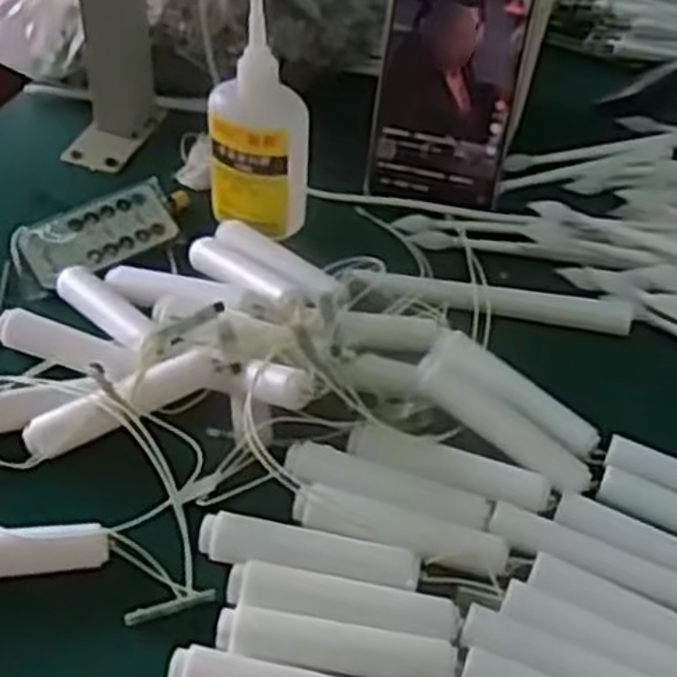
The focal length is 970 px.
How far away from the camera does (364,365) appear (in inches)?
17.97

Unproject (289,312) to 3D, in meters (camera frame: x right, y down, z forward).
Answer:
(-0.024, -0.013, 0.471)

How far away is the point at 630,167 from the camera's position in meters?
0.613

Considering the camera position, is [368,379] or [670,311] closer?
[368,379]

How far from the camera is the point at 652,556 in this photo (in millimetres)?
417

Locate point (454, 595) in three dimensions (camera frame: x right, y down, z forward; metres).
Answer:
(0.047, 0.103, 0.397)

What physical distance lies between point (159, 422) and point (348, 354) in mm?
95

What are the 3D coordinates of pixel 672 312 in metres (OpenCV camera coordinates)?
(0.176, -0.014, 0.518)

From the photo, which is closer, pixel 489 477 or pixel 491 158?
pixel 489 477

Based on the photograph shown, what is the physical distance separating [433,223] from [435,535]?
220mm

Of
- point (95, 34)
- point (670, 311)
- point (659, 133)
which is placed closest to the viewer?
point (670, 311)

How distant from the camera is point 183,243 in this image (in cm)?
55.1

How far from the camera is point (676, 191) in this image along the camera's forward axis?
0.580m

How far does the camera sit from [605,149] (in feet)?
2.093

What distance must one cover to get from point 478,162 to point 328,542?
25.6 cm

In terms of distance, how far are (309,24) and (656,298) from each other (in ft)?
0.974

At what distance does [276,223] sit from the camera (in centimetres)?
55.5

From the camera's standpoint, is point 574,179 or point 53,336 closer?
point 53,336

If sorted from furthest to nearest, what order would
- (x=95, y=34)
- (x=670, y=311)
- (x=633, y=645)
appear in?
1. (x=95, y=34)
2. (x=670, y=311)
3. (x=633, y=645)

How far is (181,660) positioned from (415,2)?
0.358 meters

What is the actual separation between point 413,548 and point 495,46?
0.916 ft

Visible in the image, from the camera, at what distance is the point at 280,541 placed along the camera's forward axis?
40.6 centimetres

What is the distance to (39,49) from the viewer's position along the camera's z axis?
0.638 meters
